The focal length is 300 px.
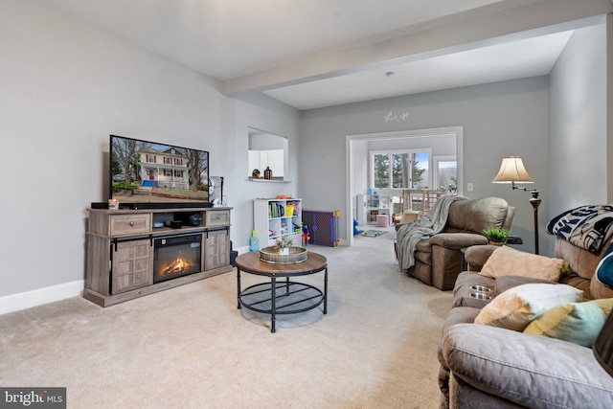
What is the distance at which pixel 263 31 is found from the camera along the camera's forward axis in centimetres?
322

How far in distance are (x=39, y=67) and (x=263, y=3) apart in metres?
2.18

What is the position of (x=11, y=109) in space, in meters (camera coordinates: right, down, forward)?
(-2.60, -0.84, 2.67)

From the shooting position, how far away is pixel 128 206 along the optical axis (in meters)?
3.24

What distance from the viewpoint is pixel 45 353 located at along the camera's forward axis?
78.2 inches

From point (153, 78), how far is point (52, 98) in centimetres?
116

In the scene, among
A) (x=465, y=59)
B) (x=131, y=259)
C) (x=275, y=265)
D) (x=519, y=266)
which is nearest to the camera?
(x=519, y=266)

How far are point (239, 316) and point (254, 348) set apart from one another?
564mm

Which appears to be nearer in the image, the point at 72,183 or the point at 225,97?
the point at 72,183

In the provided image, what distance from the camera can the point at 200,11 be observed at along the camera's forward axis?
2.89 metres

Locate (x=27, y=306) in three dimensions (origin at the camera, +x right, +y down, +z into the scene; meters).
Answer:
(-2.55, 0.93, 2.76)

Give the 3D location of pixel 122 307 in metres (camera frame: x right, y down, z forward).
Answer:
(-1.70, 0.95, 2.79)

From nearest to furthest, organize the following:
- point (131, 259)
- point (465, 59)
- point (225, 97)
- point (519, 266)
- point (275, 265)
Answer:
point (519, 266) < point (275, 265) < point (131, 259) < point (465, 59) < point (225, 97)

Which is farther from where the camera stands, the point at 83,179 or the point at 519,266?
the point at 83,179

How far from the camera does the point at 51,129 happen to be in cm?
290

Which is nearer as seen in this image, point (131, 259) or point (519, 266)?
point (519, 266)

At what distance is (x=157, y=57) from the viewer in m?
3.81

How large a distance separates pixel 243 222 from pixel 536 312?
441 centimetres

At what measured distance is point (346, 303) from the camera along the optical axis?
2934 mm

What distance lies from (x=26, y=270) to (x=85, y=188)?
907mm

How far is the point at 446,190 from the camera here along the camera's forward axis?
8.88 meters

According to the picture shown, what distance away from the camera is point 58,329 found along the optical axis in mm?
2354

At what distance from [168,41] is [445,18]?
3009 mm
